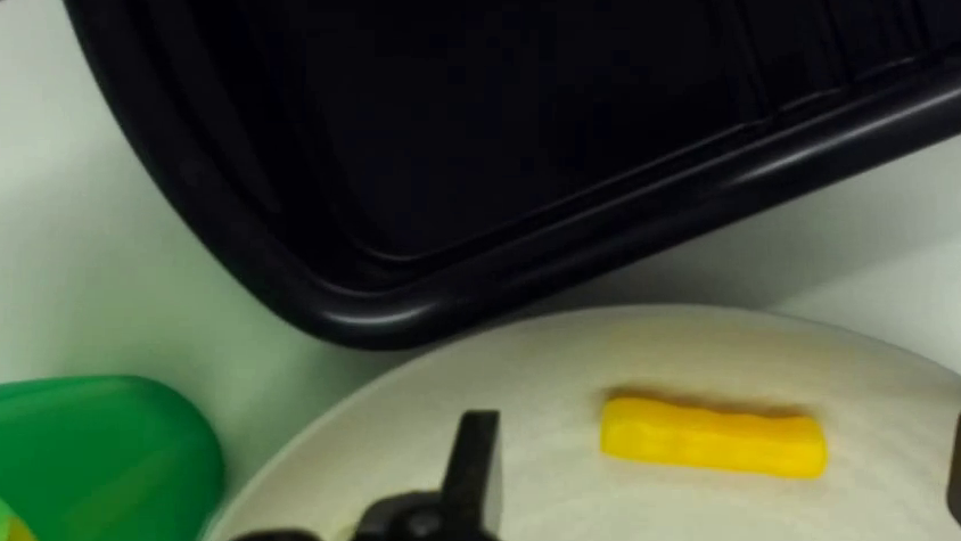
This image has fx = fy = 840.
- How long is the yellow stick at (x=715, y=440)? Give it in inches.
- approx. 2.1 inches
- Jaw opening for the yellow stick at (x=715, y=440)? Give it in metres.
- approx. 0.014 metres
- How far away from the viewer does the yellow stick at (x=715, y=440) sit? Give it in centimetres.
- approx. 19.8 centimetres
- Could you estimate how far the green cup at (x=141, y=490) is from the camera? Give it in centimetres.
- approx. 17.9 centimetres
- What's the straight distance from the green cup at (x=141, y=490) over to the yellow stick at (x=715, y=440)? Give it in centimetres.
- approx. 12.8 centimetres
